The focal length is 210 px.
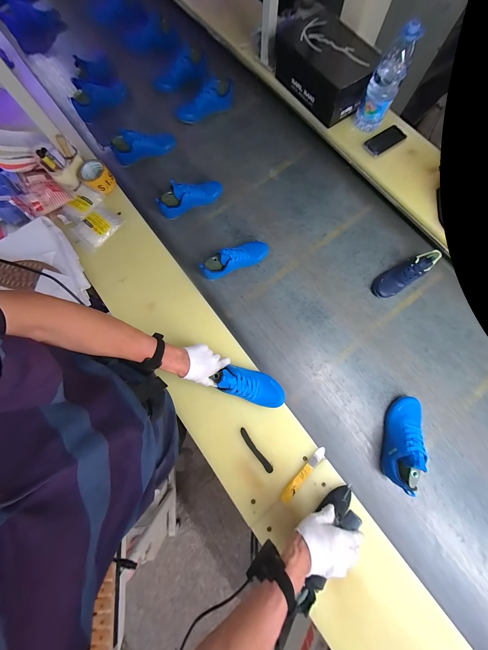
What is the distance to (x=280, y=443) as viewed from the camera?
60.3cm

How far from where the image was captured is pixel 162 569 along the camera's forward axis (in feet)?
3.869

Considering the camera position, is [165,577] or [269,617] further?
[165,577]

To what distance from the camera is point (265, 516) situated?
556 mm

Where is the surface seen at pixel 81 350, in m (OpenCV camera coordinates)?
(-0.256, 0.041, 0.335)

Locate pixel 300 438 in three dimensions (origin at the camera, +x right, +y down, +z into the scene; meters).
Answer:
(0.160, 0.323, 0.602)

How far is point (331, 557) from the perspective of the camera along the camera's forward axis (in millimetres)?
410

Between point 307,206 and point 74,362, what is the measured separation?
893 millimetres

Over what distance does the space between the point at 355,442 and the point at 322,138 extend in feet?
3.859

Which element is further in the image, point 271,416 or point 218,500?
point 218,500

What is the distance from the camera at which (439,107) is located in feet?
5.484

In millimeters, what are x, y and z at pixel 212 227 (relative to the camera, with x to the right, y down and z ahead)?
(-118, -367, 803)

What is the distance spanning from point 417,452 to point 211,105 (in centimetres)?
145.1

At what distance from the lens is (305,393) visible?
0.683 m

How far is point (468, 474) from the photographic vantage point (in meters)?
0.643

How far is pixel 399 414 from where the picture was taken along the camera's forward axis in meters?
0.643

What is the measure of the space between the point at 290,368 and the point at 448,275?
658mm

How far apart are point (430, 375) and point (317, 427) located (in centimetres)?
41.3

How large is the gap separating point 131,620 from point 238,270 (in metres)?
1.865

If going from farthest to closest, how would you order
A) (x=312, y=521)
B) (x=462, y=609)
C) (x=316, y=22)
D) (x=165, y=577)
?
1. (x=165, y=577)
2. (x=316, y=22)
3. (x=462, y=609)
4. (x=312, y=521)

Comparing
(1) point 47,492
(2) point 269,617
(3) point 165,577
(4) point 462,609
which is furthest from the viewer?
(3) point 165,577

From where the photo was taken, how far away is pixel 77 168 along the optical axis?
0.728 meters

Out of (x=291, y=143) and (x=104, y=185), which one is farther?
(x=291, y=143)
